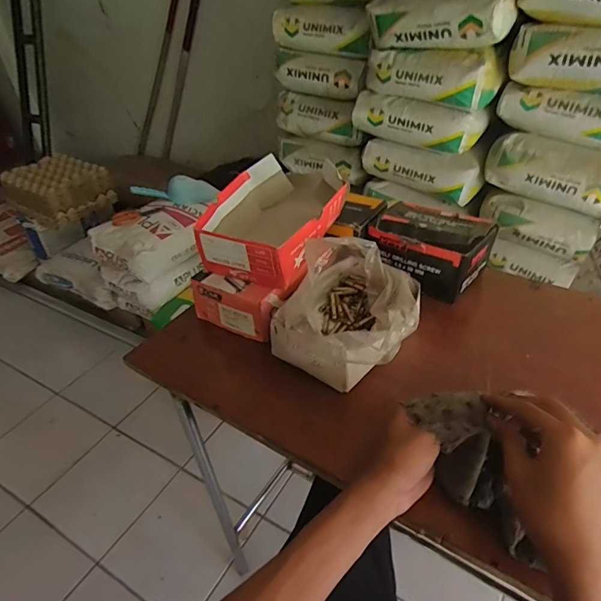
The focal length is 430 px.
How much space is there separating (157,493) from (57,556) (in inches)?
10.13

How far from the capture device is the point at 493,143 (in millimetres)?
1172

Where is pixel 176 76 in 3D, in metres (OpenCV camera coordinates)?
(-0.664, -1.205, 2.411)

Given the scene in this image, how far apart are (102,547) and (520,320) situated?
1.105 metres

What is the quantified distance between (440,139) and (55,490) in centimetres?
143.8

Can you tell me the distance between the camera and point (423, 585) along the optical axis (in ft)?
3.561

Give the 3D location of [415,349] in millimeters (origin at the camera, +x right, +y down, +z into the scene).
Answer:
(163, 70, 600)

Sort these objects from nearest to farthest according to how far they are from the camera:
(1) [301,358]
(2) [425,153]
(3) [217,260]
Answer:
(1) [301,358], (3) [217,260], (2) [425,153]

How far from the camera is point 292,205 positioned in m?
0.774

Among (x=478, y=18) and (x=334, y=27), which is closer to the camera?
(x=478, y=18)

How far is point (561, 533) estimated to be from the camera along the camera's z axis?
0.305 metres

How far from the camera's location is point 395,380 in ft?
1.852

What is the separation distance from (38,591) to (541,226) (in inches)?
61.05

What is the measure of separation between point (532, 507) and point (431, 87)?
3.579 feet

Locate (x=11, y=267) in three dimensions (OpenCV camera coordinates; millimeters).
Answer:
(-1156, -129, 1790)

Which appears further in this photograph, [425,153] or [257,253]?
[425,153]

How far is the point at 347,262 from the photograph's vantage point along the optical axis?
680 mm

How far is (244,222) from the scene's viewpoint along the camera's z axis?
2.400 feet

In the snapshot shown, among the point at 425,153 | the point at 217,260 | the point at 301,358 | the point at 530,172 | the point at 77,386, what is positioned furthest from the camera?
the point at 77,386

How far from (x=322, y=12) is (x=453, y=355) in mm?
1180

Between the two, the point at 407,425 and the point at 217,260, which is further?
the point at 217,260

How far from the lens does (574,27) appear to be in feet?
3.196

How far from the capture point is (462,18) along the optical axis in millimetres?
1035
